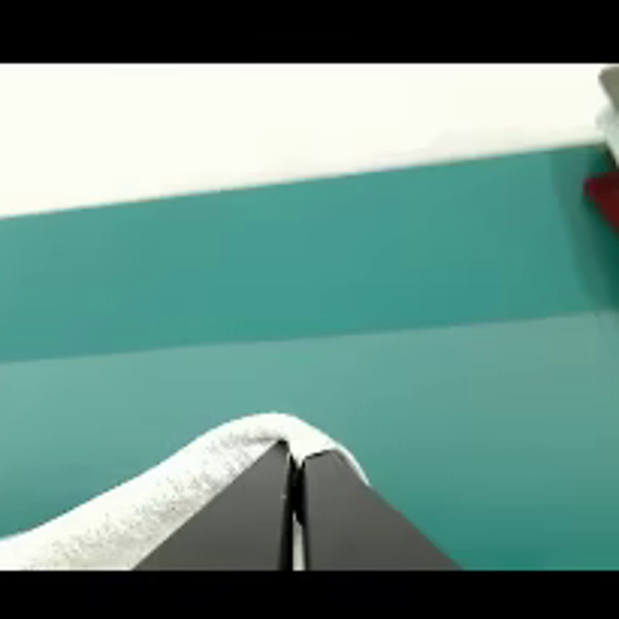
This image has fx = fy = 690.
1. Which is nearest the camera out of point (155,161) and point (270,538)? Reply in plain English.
I'd say point (270,538).
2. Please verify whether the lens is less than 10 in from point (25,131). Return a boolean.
false
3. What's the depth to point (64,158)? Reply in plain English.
Looks like 31 in.
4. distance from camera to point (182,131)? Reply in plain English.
Roughly 30 in.
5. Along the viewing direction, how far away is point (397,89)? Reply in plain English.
29 in or so.
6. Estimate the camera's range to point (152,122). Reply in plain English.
Around 30 in.
